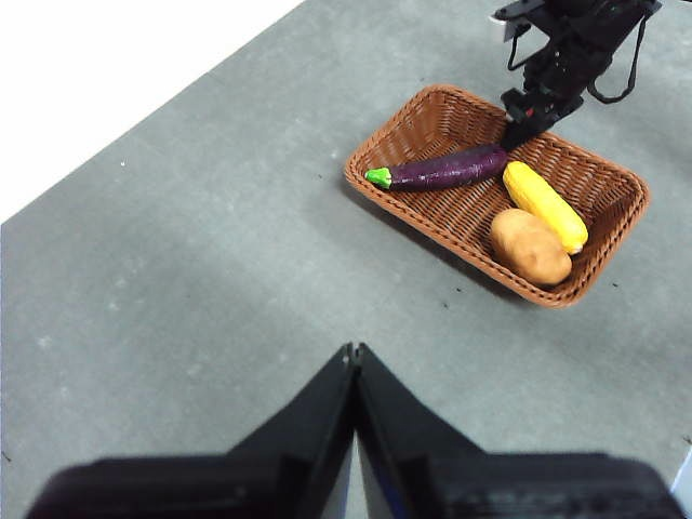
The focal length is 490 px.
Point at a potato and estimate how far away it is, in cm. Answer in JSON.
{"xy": [524, 242], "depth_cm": 50.0}
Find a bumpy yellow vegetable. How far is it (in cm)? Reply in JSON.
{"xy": [532, 194], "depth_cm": 55.2}
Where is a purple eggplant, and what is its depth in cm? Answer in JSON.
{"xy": [474, 164], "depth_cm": 58.1}
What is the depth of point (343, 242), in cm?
59.6
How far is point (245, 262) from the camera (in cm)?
59.6
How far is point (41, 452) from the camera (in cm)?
49.8
